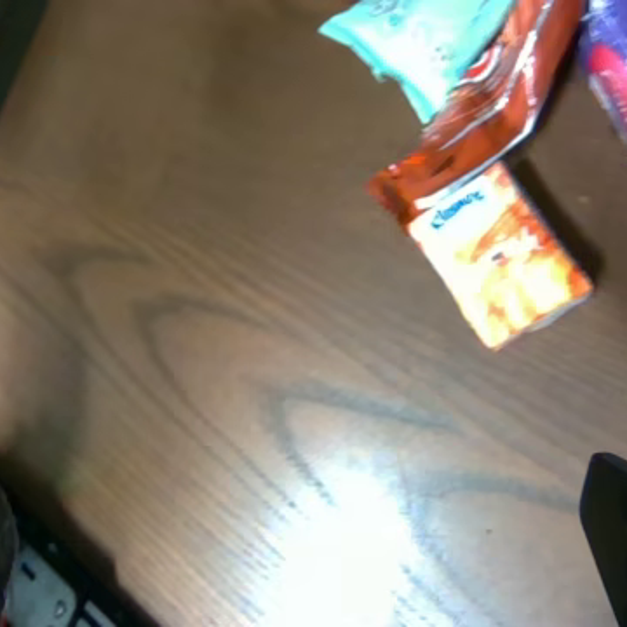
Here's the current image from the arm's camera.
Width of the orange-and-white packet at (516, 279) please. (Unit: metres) 0.05 metres
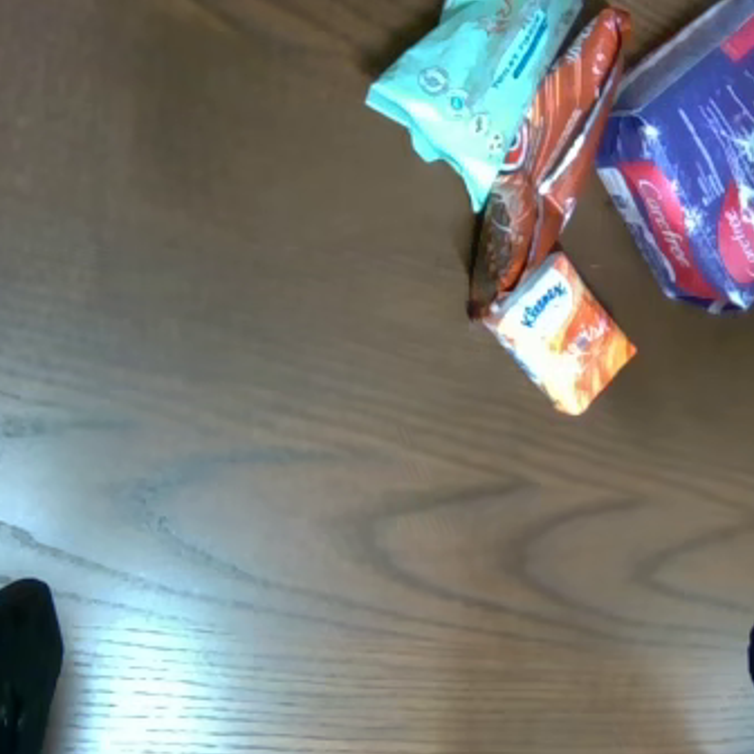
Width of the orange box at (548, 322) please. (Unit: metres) 0.05 metres
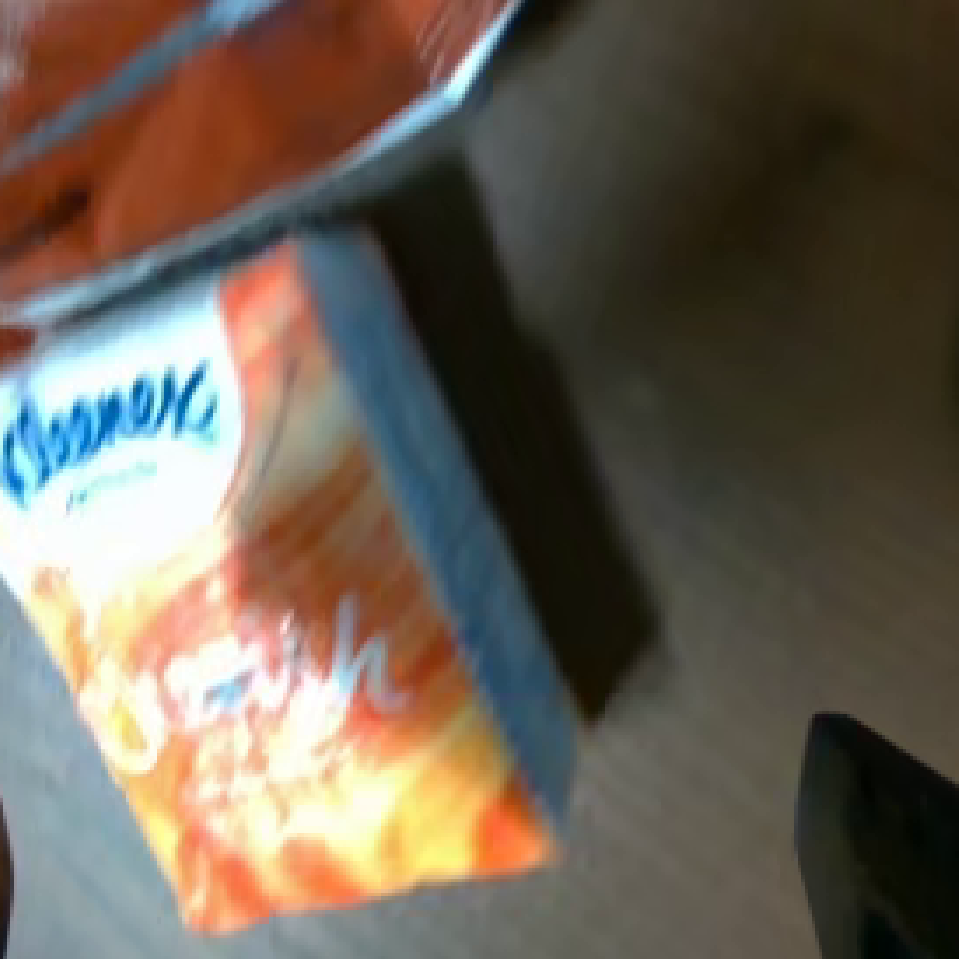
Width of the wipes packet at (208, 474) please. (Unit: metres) 0.05 metres
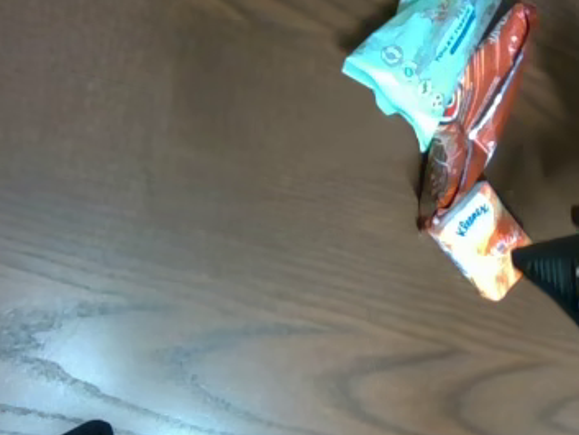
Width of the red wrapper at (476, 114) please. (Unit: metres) 0.04 metres
